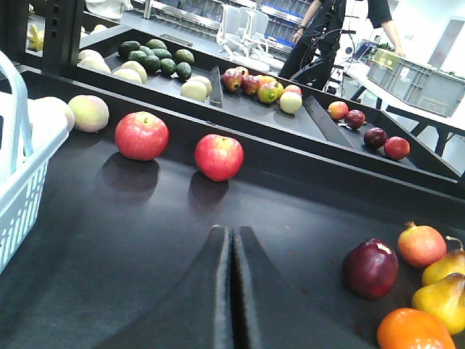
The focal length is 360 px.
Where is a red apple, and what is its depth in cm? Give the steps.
Pixel: (141, 134)
Edges: (115, 135), (168, 135)
Apparent size = 168 - 115 = 53 px
True size ≈ 9.9 cm
Depth = focal length × true size / apparent size = 360 × 9.9 / 53 = 67.2 cm
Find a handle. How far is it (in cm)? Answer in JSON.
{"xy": [17, 121], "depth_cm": 28.9}
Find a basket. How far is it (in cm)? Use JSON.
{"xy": [30, 143], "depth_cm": 33.1}
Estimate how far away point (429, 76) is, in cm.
201.5
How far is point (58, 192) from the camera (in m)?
0.55
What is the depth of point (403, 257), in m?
0.67
